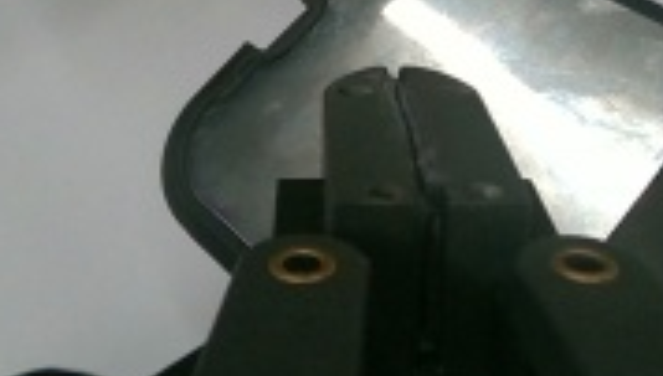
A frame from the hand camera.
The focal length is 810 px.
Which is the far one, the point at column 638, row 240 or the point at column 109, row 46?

The point at column 109, row 46.

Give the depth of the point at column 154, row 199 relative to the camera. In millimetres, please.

Approx. 242 mm.

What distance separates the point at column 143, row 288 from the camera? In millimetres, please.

Approx. 230 mm.

